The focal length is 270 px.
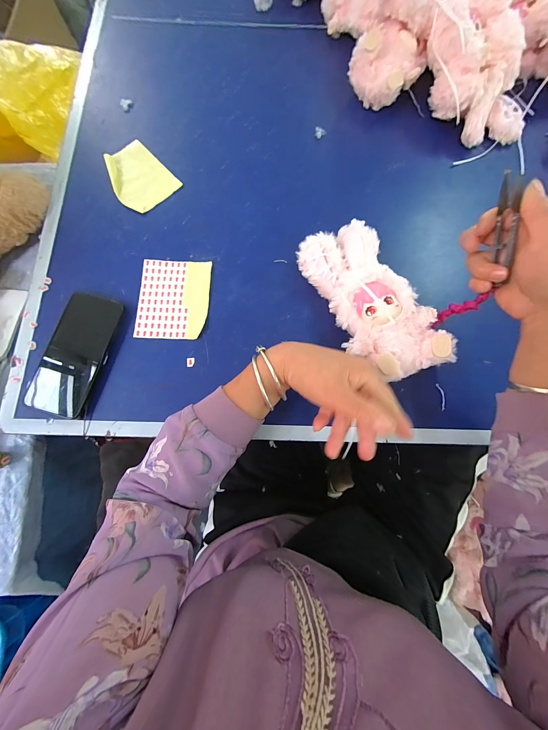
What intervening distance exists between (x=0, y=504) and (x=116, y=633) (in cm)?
30.4

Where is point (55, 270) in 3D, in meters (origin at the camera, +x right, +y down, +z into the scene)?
(-0.321, -0.139, 0.399)

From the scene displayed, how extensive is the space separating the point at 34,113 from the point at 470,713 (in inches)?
40.92

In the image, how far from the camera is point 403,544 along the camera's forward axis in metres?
0.416

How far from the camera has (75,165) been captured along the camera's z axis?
16.76 inches

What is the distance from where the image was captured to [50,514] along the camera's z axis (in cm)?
39.0

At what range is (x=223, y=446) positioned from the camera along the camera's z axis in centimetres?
29.0

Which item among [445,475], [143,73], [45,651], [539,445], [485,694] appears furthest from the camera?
[143,73]

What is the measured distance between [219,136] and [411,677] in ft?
2.279

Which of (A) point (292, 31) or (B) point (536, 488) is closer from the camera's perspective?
(B) point (536, 488)

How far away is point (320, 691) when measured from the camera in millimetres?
180

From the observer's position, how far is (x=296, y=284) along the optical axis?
399 mm

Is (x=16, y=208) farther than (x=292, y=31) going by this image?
No

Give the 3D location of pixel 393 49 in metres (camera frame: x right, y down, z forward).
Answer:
(0.184, -0.489, 0.419)

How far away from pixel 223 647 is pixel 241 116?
0.685m

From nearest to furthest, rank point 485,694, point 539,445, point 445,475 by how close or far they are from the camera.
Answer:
point 485,694 → point 539,445 → point 445,475

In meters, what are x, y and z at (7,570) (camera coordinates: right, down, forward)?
(-0.328, 0.254, 0.334)

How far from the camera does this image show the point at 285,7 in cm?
51.3

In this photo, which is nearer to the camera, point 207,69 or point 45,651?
point 45,651

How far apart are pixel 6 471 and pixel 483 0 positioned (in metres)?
0.956

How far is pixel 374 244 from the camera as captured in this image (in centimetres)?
37.4

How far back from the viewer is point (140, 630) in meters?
0.184

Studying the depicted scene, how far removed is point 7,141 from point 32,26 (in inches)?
22.27
